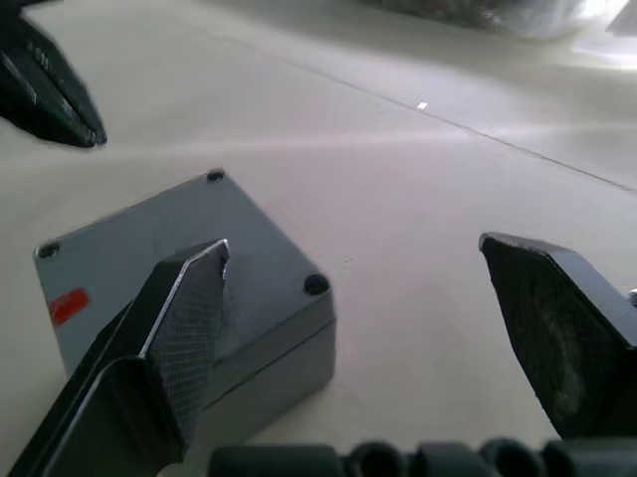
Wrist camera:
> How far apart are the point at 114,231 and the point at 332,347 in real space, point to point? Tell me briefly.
Just about 8.3 cm.
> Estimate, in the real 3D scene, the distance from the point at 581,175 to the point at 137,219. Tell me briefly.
23.3 cm
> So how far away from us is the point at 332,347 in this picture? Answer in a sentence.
It's about 13.2 cm away.
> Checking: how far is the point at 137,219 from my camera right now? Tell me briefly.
About 13.4 cm.
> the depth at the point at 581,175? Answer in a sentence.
It's 22.1 cm away.
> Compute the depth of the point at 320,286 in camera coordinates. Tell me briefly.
Maybe 10.9 cm.
